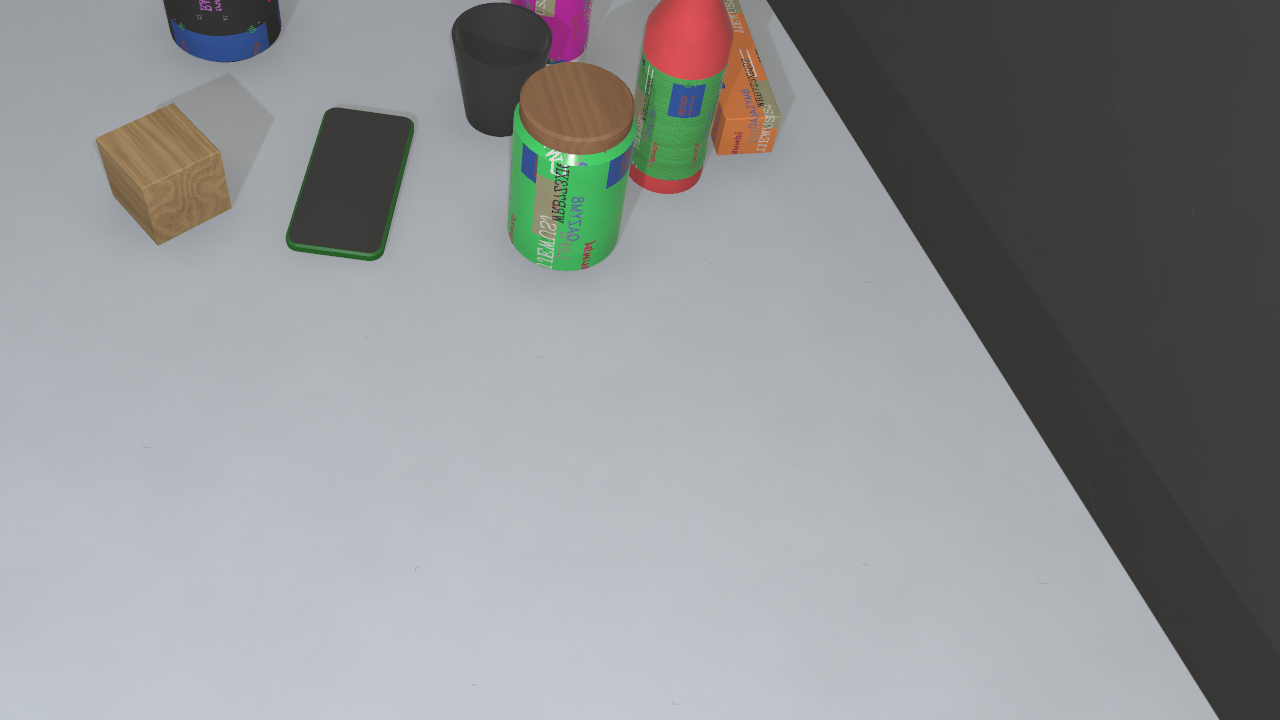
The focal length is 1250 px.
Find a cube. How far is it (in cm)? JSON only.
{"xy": [165, 173], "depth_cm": 83.0}
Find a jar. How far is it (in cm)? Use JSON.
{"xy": [570, 165], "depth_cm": 80.6}
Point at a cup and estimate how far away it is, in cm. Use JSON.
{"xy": [501, 47], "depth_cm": 96.6}
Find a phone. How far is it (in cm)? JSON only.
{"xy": [351, 185], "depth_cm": 91.0}
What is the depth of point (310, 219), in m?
0.887
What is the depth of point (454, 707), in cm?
70.5
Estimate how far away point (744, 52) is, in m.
1.003
